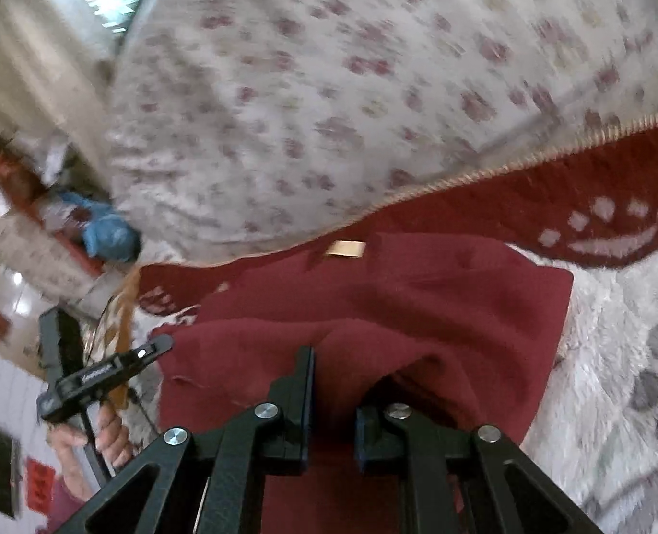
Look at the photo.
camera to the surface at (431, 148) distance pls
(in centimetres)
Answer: approx. 26.3 centimetres
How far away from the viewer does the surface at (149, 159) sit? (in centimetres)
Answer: approx. 55.2 centimetres
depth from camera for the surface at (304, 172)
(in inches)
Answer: approx. 14.0 inches
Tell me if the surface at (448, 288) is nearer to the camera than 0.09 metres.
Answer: no
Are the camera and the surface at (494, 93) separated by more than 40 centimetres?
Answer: no
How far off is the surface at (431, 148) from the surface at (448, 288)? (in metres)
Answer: approx. 0.162 metres
